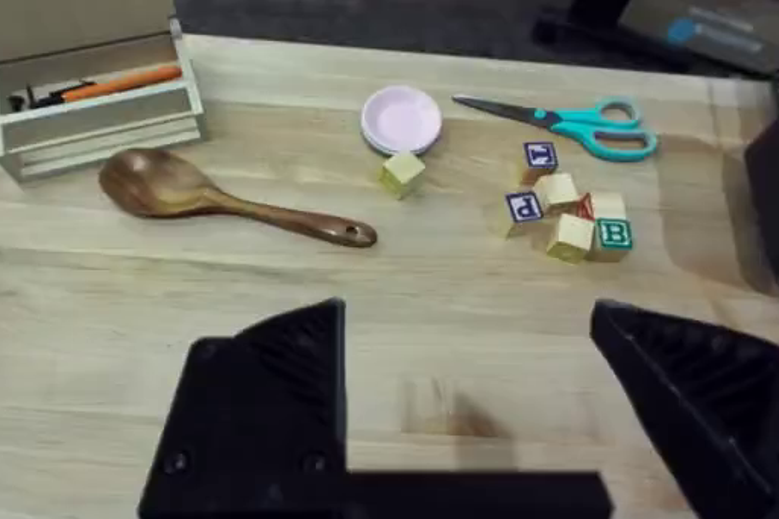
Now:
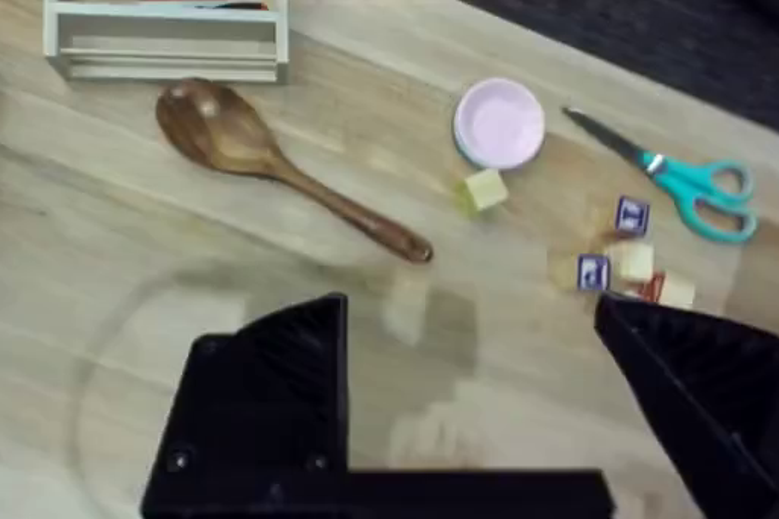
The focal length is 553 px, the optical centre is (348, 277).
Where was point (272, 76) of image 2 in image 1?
[196, 134]
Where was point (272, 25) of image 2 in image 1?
[184, 89]
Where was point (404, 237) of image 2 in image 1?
[347, 229]
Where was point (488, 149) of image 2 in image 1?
[398, 141]
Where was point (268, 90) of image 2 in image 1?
[196, 146]
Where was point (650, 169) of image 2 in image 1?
[544, 122]
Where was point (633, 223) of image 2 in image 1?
[544, 160]
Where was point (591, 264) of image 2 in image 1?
[519, 201]
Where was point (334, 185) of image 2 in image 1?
[272, 205]
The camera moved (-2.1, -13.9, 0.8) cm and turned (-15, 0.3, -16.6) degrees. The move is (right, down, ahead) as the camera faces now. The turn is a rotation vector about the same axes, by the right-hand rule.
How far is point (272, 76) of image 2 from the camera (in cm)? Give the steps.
In image 1: (196, 134)
Lens distortion: small
Without the rotation = (196, 134) rotated by (15, -0.3, 16.6) degrees = (250, -79)
Shift in y = -79 − 76 = -155 px
Pixels from centre = -79 − 277 = -356 px
Depth = (focal length × move down − pixels from centre × move ahead) ÷ shift = (553 × (-13.9) − (-356) × 0.8) ÷ (-155) = (-7686.7 − (-284.8)) ÷ (-155) = -7401.9 ÷ (-155) = 47.8 cm
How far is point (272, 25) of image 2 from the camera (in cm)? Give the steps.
In image 1: (184, 89)
Lens distortion: small
Without the rotation = (184, 89) rotated by (15, -0.3, 16.6) degrees = (249, -140)
Shift in y = -140 − 25 = -165 px
Pixels from centre = -140 − 277 = -417 px
Depth = (focal length × move down − pixels from centre × move ahead) ÷ shift = (553 × (-13.9) − (-417) × 0.8) ÷ (-165) = (-7686.7 − (-333.6)) ÷ (-165) = -7353.1 ÷ (-165) = 44.6 cm
